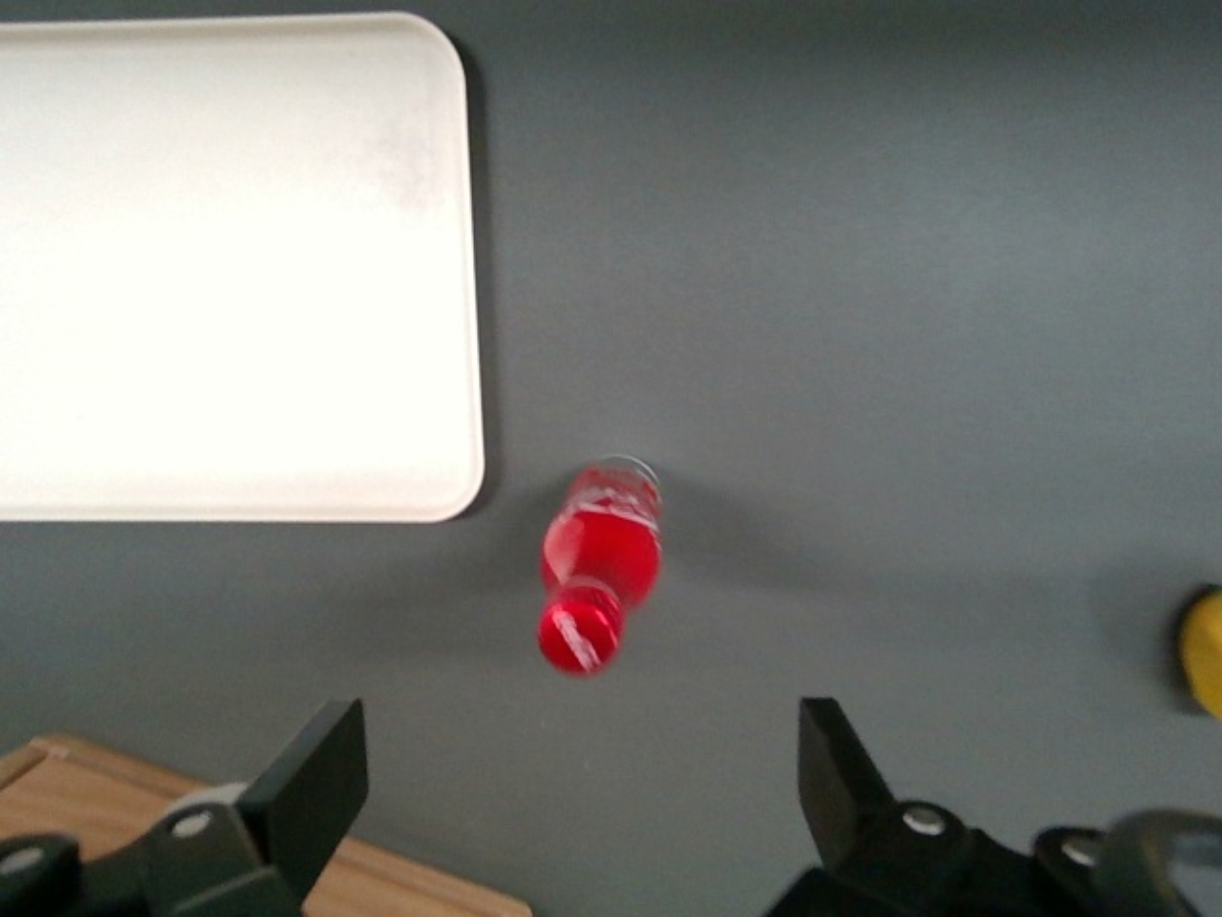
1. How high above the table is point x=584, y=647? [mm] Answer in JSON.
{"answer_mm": 190}
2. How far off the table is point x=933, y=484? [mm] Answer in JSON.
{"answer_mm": 0}
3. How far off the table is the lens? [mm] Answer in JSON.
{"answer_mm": 414}
